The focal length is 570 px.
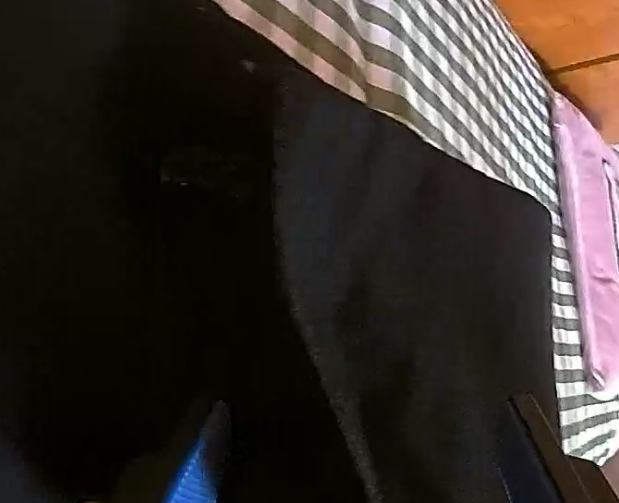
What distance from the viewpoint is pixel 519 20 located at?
0.688m

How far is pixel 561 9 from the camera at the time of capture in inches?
25.66

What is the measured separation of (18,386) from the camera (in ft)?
0.407

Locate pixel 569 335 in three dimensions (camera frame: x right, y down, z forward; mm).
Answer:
(287, 94, 581)

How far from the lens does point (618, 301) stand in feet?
2.151

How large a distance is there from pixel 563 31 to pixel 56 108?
2.483 ft

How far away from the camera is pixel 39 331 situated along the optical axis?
0.130m

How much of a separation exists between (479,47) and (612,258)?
355mm

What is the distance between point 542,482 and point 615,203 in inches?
28.79

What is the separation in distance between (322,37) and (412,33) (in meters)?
0.116

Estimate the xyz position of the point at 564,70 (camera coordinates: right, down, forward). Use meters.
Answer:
(0.397, -0.288, 0.805)

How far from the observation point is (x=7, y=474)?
4.63 inches

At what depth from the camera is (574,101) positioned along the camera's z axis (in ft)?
2.947

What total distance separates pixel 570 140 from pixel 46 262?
685 mm

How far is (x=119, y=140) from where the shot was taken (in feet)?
0.489

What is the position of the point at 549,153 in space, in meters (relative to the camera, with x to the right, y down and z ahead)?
(0.302, -0.126, 0.670)

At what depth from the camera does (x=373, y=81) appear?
1.023 ft

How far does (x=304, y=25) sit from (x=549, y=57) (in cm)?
64.6
